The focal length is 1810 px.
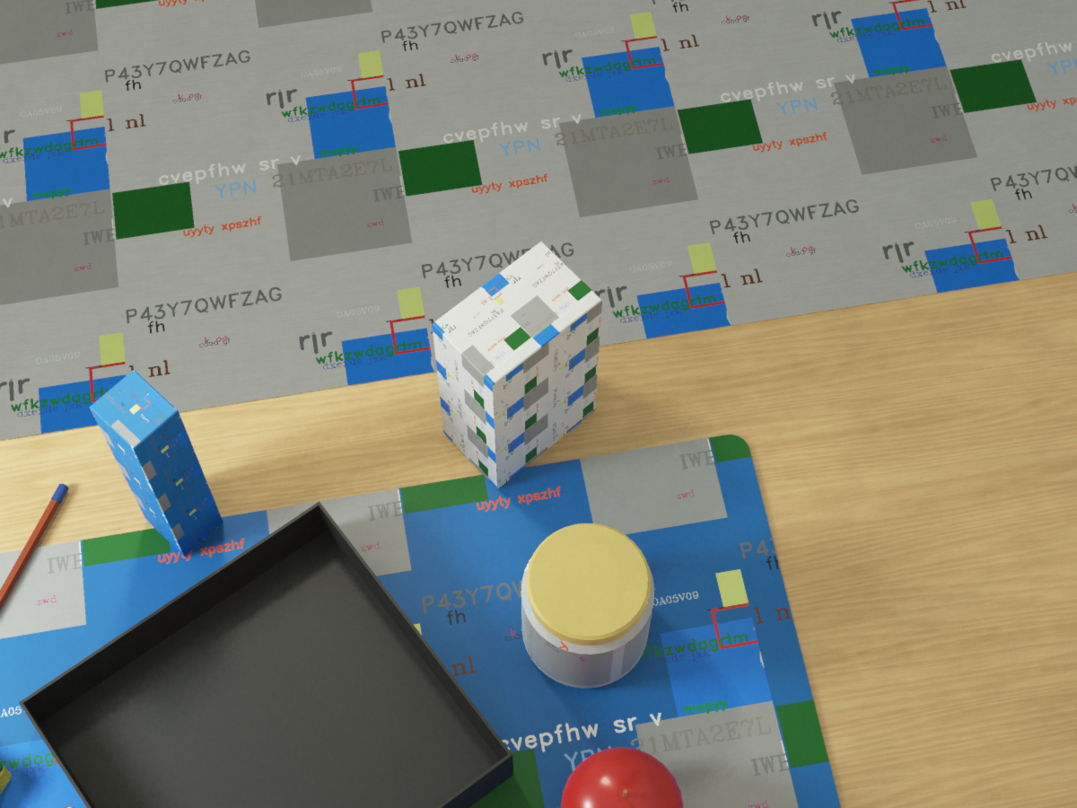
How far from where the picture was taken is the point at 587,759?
117.5cm

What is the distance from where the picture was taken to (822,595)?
4.205 ft

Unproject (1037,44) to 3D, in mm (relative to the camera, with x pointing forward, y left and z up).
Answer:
(2471, -683, 492)

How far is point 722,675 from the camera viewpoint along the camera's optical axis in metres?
1.253

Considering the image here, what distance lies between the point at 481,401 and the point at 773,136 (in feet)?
4.254

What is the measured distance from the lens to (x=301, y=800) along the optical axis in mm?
1211

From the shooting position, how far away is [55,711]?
1.235 metres

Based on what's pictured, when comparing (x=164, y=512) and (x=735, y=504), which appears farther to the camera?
(x=735, y=504)

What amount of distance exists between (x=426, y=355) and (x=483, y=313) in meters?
1.075

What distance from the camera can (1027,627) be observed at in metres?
1.271

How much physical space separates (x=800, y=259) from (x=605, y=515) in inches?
42.75

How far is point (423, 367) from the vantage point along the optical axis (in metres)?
2.249

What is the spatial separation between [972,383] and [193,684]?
611 mm

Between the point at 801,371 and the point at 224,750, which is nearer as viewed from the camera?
the point at 224,750

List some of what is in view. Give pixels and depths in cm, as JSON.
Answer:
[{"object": "jar", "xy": [586, 605], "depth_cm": 117.1}]

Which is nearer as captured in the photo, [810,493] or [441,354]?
[441,354]

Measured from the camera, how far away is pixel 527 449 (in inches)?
51.10

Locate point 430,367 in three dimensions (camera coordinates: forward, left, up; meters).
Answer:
(2.249, 0.135, 0.045)
